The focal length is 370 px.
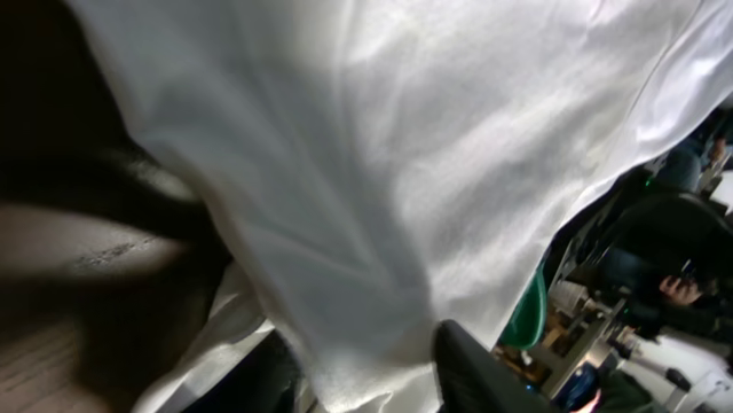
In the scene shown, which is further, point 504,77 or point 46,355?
point 504,77

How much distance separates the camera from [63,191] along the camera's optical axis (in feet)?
0.217

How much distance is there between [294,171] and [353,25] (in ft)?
0.108

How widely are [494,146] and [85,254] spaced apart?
4.02 inches

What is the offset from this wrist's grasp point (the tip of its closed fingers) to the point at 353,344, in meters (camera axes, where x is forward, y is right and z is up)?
(-0.010, -0.003, 0.002)

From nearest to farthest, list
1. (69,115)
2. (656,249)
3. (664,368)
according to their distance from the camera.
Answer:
(69,115), (656,249), (664,368)

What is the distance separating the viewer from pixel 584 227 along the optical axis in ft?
0.858

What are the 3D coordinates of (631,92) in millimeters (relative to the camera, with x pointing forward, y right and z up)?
(135, 96, 42)

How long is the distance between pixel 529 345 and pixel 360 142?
9.32 inches

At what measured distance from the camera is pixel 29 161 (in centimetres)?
6.1

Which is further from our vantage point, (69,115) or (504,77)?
(504,77)

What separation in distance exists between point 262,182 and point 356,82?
30mm

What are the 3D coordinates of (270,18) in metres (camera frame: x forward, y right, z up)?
(0.070, -0.019, 0.035)

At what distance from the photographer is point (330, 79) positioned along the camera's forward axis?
79 millimetres

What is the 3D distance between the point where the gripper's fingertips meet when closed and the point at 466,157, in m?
0.055

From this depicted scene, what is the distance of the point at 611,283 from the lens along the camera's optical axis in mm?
1549

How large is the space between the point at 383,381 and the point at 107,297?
65mm

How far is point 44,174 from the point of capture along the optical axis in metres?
0.063

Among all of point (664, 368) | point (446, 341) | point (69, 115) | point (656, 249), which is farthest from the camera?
point (664, 368)

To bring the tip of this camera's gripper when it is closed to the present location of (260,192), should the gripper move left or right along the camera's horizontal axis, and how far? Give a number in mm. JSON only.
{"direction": "left", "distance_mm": 21}

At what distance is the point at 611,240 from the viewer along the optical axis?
0.301 metres

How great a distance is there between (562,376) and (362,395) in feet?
4.849

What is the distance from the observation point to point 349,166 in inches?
3.34

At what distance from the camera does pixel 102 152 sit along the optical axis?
6.7 cm

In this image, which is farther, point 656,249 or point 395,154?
point 656,249

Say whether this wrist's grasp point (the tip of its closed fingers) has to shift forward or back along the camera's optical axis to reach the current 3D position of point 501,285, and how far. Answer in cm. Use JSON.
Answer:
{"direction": "forward", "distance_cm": 2.0}

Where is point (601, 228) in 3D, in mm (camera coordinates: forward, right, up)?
(290, 183, -17)
